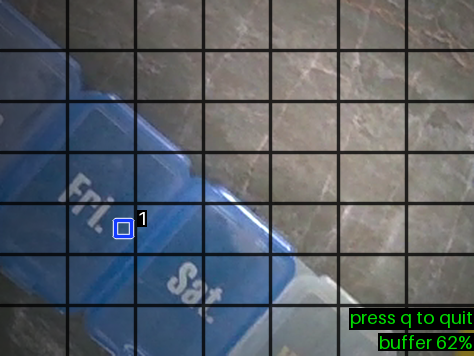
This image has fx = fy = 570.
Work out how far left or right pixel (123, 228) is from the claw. left: 0.4 inches
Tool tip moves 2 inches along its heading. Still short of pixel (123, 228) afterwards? no
